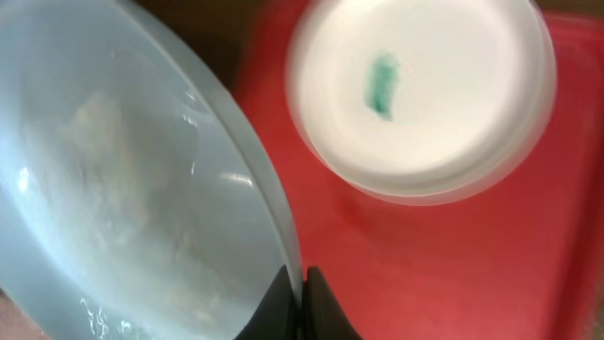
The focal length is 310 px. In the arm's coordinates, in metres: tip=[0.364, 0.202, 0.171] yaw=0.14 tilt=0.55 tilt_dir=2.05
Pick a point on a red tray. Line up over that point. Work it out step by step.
Red tray: at (470, 269)
Going straight down, the gripper lands at: (340, 226)
Error right in the picture ≈ 0.104 m
Error up in the picture ≈ -0.032 m
Picture right, in the arm's axes = (cos(yaw), sin(yaw)) = (cos(0.14), sin(0.14)) = (0.990, 0.140)
Picture up, in the arm's axes = (-sin(yaw), cos(yaw)) = (-0.140, 0.990)
Move = error right × picture right + error up × picture up = 0.104 × (0.990, 0.140) + (-0.032) × (-0.140, 0.990) = (0.107, -0.017) m
Target = tip + move = (0.364, 0.202) + (0.107, -0.017) = (0.471, 0.185) m
Length of the move = √(0.107² + (-0.017)²) = 0.108 m
Lined up already (within 0.02 m)? 0.108 ≥ 0.02, so no
